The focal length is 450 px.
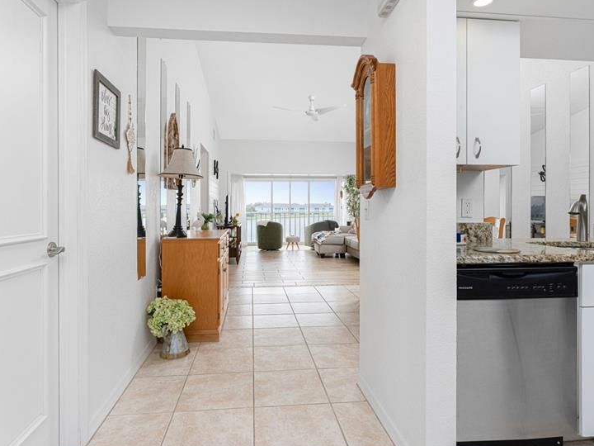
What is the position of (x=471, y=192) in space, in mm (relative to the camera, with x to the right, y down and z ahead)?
(1052, -186, 2641)

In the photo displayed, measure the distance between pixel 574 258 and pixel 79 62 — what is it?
244 centimetres

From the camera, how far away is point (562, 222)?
3.67m

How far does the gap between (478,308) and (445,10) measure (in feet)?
4.11

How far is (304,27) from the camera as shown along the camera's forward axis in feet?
8.67

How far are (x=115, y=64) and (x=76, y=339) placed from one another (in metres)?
1.54

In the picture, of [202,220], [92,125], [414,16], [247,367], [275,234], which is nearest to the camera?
[414,16]

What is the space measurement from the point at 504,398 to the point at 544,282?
0.55 meters

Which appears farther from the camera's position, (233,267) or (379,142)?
(233,267)

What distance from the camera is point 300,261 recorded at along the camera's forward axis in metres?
9.62

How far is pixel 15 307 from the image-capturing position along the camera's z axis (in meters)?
1.80

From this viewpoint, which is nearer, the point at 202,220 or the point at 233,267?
the point at 202,220

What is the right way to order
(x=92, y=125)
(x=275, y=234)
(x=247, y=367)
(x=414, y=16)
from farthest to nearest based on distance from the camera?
(x=275, y=234) > (x=247, y=367) > (x=92, y=125) > (x=414, y=16)

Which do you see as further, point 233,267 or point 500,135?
point 233,267

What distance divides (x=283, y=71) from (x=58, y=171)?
6.69 meters

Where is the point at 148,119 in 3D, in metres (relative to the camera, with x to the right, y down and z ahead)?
(-1.15, -0.81, 3.63)

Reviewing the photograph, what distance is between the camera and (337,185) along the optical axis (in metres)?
12.9

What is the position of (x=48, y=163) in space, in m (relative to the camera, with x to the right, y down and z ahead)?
(-1.06, -0.25, 2.04)

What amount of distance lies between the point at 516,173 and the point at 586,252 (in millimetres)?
1967

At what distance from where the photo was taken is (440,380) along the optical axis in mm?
1773

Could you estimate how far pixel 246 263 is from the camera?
9.40 meters

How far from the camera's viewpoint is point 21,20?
6.01ft

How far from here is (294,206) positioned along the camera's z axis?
13.3m
